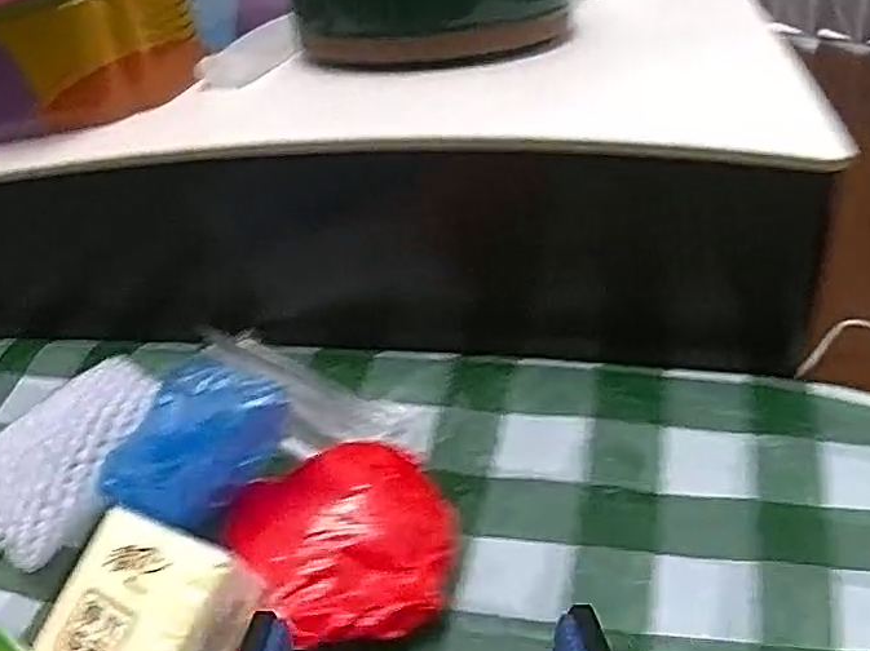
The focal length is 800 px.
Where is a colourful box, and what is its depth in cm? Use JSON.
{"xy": [35, 45], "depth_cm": 30.6}
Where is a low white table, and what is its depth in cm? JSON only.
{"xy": [423, 110], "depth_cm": 28.9}
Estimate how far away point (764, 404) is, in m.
0.286
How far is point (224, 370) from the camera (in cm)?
24.5
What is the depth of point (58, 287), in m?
0.357
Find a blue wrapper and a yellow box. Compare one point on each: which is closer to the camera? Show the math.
Blue wrapper: at (197, 439), depth ~ 23.4 cm
Yellow box: at (138, 616), depth ~ 20.5 cm
Comparison: 20.5 < 23.4
Answer: yellow box
